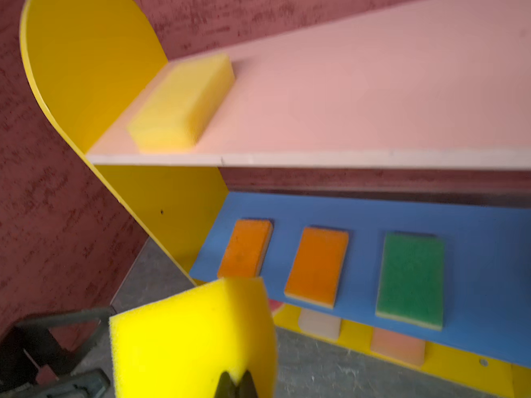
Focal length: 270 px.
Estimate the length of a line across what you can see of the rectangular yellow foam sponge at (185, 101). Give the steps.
Physical span ≈ 12.2 cm
Endpoints: (148, 151), (223, 53)
Span in pixels = sqrt((223 - 148)^2 + (151 - 53)^2) = 123 px
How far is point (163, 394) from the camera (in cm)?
10.6
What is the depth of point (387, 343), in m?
0.426
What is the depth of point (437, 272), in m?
0.343
